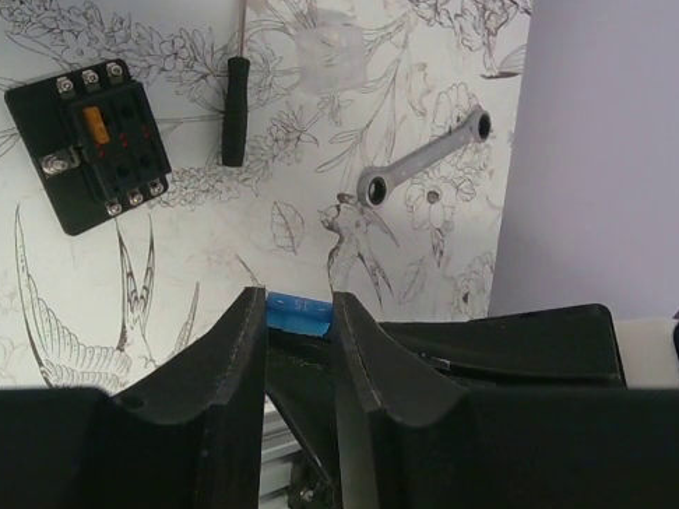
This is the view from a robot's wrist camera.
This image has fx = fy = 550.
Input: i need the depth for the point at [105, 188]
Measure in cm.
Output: 29.9 cm
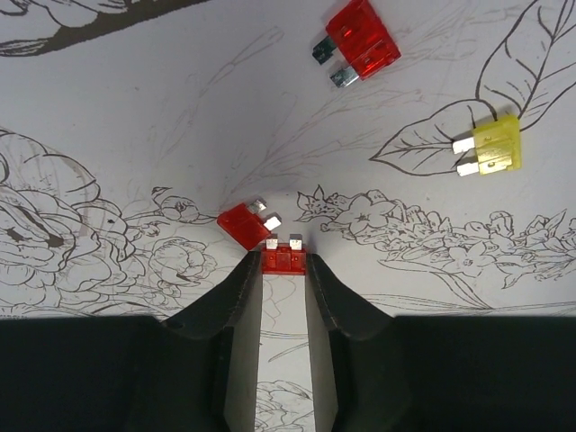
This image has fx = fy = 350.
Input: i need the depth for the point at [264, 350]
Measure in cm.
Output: 20.4 cm
